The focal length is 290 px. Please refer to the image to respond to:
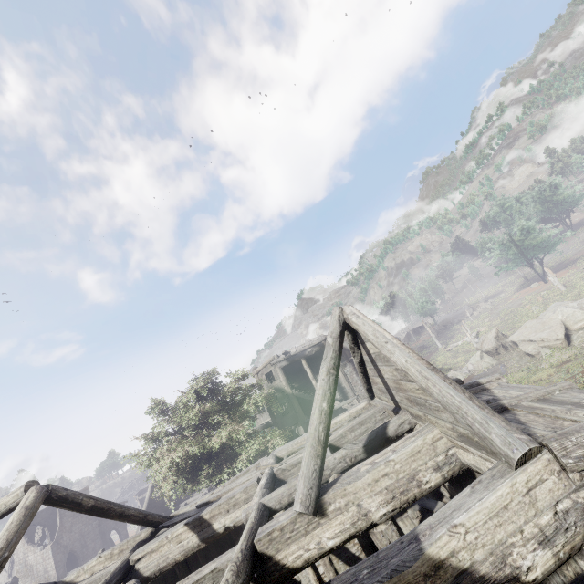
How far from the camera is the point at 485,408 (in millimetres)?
4000

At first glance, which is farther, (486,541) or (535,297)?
(535,297)

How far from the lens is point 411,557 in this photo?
319cm

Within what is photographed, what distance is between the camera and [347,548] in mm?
10781

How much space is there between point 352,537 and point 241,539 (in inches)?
84.5

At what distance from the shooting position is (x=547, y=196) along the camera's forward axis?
215 feet

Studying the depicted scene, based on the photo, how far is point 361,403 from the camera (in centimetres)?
1166

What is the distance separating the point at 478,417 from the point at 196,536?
9245mm

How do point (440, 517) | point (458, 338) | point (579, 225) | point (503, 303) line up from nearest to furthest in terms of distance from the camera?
point (440, 517)
point (458, 338)
point (503, 303)
point (579, 225)

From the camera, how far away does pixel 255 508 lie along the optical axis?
6.83 metres

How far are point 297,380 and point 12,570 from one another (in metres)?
51.0

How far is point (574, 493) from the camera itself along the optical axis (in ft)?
10.5

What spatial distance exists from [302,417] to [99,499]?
1736 centimetres

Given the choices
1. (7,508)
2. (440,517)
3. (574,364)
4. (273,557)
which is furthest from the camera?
(574,364)

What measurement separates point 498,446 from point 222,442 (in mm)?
16801

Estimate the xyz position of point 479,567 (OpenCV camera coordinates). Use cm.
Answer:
(197, 289, 307)

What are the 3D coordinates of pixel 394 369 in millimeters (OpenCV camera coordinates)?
(2298, 1726, 6535)

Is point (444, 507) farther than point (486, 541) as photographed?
Yes

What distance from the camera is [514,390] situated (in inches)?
261

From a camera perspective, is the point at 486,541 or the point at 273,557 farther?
the point at 273,557

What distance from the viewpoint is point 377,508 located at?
5.31 m

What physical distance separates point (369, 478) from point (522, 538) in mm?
2779

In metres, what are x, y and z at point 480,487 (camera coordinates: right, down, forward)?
(2.25, 2.34, 3.49)
